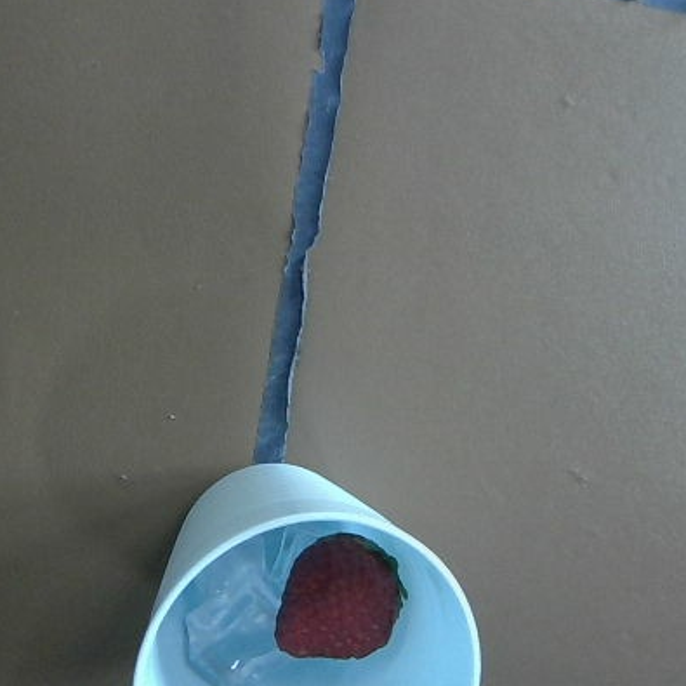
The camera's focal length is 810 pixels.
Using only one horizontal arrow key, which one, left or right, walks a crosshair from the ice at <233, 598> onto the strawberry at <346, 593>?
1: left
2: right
2
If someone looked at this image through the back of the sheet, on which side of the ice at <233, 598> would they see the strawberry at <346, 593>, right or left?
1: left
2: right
1
